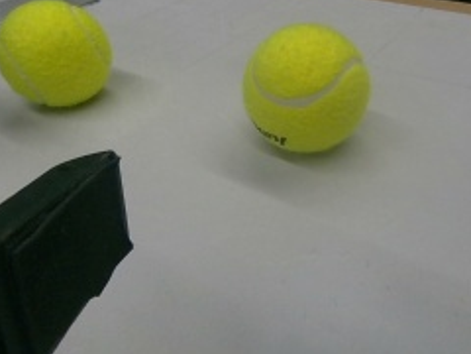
Prompt: i need the depth for the ball at column 305, row 77
Response: 19.5 cm

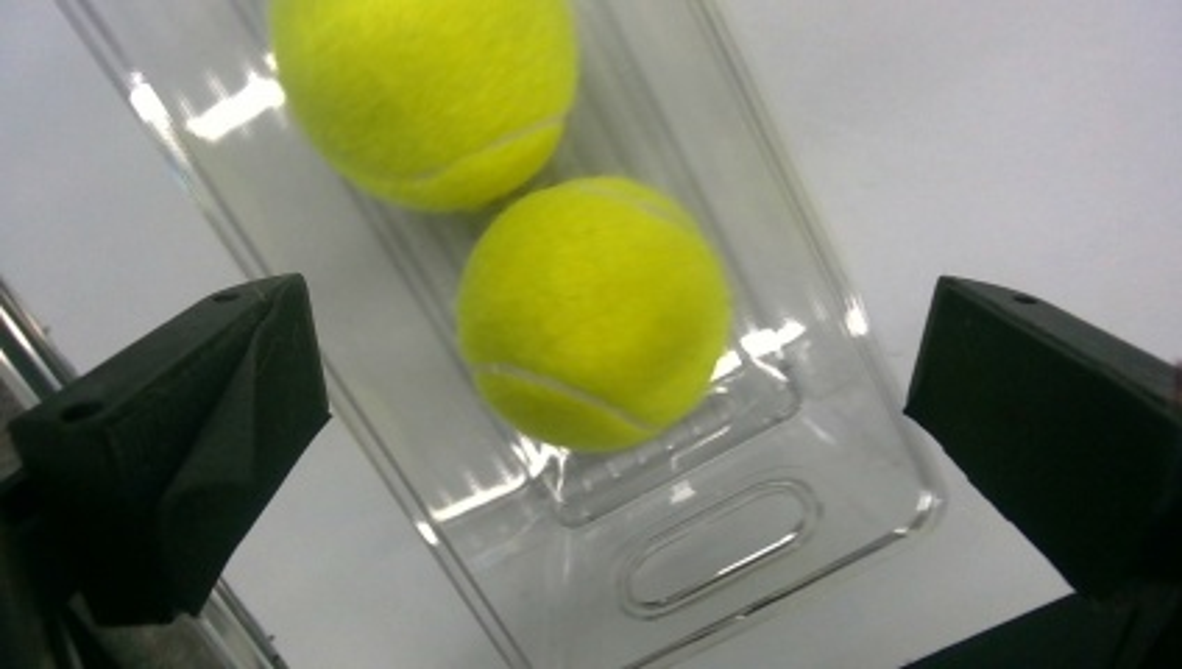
Prompt: i need the depth for the ball at column 592, row 299
Response: 13.0 cm

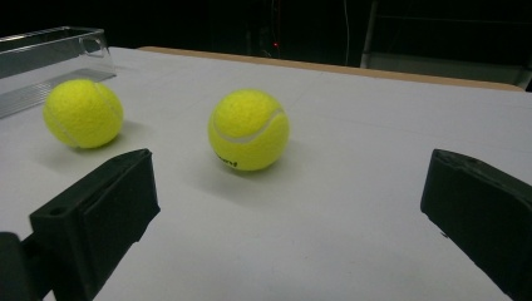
Prompt: i need the depth for the ball at column 249, row 121
Response: 19.6 cm

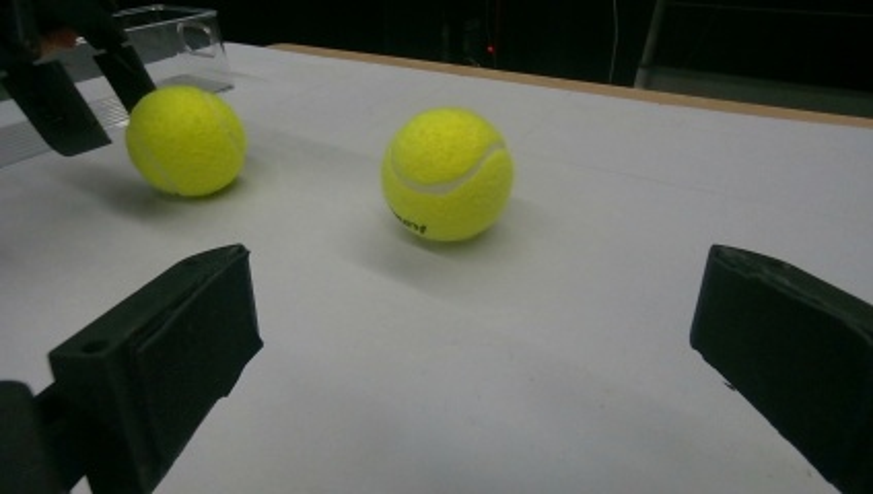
Prompt: i need the depth for the ball at column 447, row 161
Response: 19.7 cm

